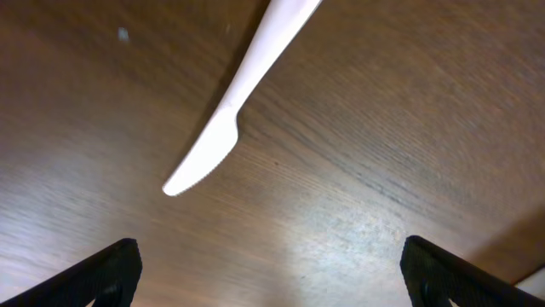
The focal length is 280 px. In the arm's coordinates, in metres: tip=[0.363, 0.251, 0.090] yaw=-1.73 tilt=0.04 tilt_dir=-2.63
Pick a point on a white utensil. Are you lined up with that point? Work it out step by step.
White utensil: pixel (288, 13)
Spot straight below the gripper: (268, 135)
Error right in the image: about 0.011 m
Error up in the image: about 0.073 m
Image right, in the arm's axes = (cos(yaw), sin(yaw)) = (cos(-1.73), sin(-1.73)) = (-0.159, -0.987)
Image up, in the arm's axes = (-sin(yaw), cos(yaw)) = (0.987, -0.159)
Move = error right * image right + error up * image up = 0.011 * (-0.159, -0.987) + 0.073 * (0.987, -0.159) = (0.070, -0.022) m
Target = tip + move = (0.363, 0.251) + (0.070, -0.022) = (0.433, 0.229) m
Length of the move = sqrt(0.070^2 + (-0.022)^2) = 0.073 m
Lined up (within 0.02 m)? 0.073 >= 0.02, so no
